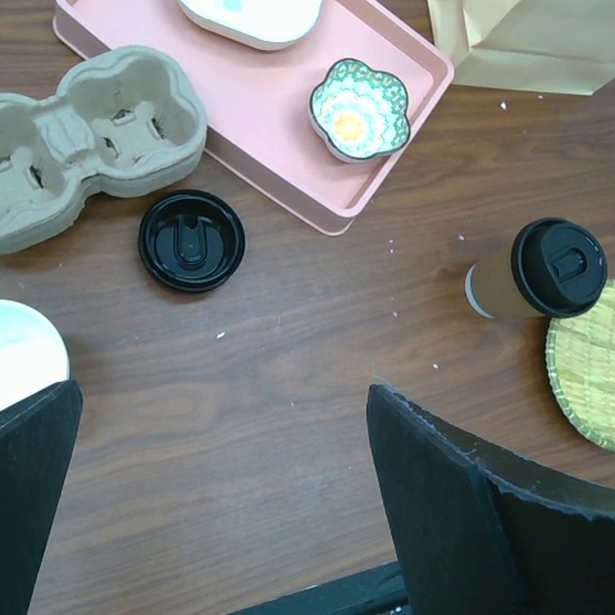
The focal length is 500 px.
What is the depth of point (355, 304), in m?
0.481
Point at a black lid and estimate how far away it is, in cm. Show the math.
Pixel: (191, 233)
Edges: (144, 217), (239, 264)
Size in pixels = sqrt((239 - 144)**2 + (264 - 217)**2) = 106 px
Physical size ~ 8.9 cm
Distance from the camera = focal length * physical size / size in pixels = 500 * 8.9 / 106 = 42.0 cm
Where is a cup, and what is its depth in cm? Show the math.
Pixel: (552, 272)
Edges: (536, 222), (536, 315)
Size in pixels = 315 - 222 = 93 px
Physical size ~ 8.1 cm
Distance from the camera = focal length * physical size / size in pixels = 500 * 8.1 / 93 = 43.5 cm
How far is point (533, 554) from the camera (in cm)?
6.4
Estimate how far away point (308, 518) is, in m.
0.435
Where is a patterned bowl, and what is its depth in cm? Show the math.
Pixel: (359, 105)
Edges: (360, 60), (360, 160)
Size in pixels = 160 - 60 = 100 px
Physical size ~ 9.5 cm
Distance from the camera = focal length * physical size / size in pixels = 500 * 9.5 / 100 = 47.5 cm
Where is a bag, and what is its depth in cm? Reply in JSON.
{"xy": [538, 45], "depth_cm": 50.1}
